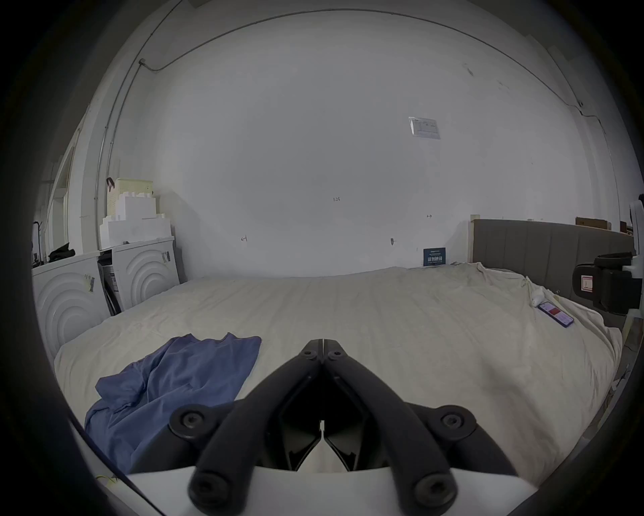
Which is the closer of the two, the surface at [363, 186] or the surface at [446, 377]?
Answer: surface at [446, 377]
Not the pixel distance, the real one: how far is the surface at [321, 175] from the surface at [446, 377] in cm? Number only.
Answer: 115.3
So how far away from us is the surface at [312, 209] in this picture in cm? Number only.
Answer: 115.5
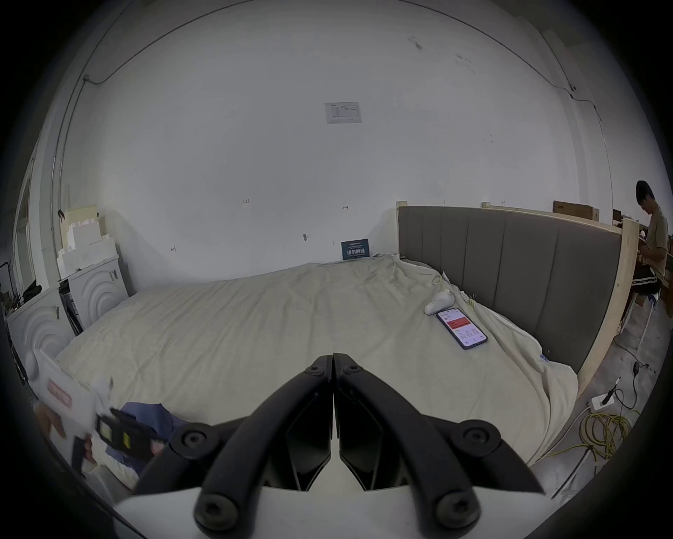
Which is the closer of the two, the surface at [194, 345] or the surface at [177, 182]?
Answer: surface at [194, 345]
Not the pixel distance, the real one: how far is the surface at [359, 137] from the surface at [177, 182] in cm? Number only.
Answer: 125.6
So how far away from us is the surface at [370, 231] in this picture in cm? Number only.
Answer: 125.1
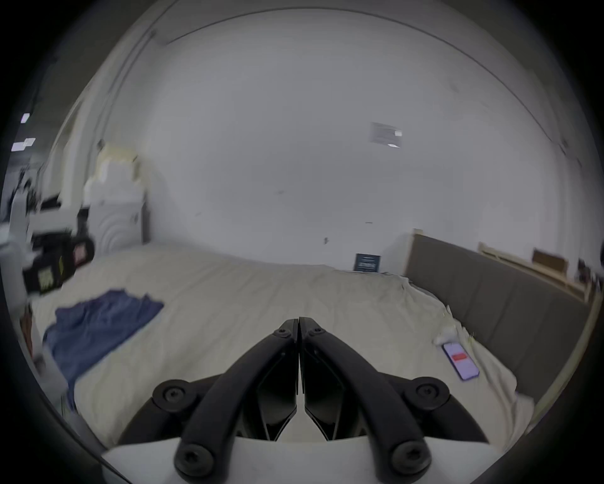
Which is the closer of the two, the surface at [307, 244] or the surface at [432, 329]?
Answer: surface at [432, 329]
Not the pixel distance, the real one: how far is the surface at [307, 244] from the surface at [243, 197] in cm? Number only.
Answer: 53.7
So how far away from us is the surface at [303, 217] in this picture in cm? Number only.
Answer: 114.8
